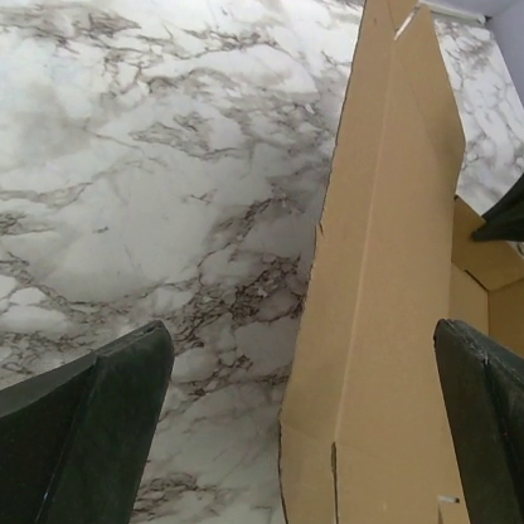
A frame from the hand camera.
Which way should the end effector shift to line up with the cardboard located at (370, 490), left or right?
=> right
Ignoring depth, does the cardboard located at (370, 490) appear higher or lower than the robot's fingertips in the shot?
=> lower
